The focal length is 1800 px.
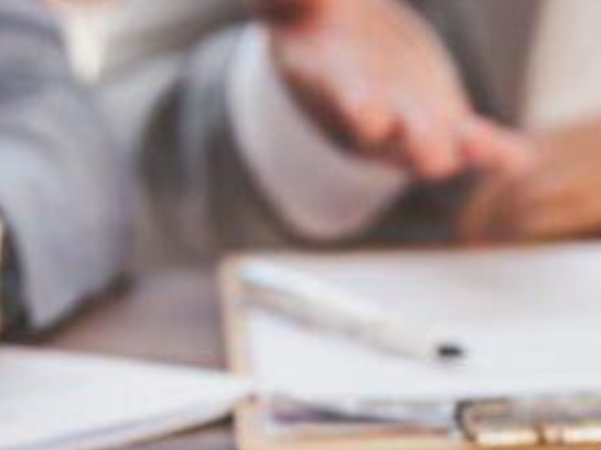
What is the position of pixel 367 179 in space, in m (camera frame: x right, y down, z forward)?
(0.05, -0.03, 1.34)

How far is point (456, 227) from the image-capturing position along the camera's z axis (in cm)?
139

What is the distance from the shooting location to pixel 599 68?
1.52 m

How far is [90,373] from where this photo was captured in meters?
0.82

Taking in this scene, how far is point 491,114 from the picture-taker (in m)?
1.48

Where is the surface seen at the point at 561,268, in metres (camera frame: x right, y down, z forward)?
(0.15, 0.02, 1.03)

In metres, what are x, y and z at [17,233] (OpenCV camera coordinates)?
(-0.14, 0.00, 0.94)

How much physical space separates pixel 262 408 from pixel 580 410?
135 millimetres

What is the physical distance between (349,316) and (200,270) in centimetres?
34

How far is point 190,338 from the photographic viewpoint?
36.7 inches

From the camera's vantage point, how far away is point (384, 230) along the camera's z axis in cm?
146

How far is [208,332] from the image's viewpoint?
944 mm

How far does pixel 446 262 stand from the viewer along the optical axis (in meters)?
1.06

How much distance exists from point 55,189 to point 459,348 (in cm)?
32

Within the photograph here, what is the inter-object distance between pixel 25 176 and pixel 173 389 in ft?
0.88

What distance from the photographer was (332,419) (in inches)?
28.1
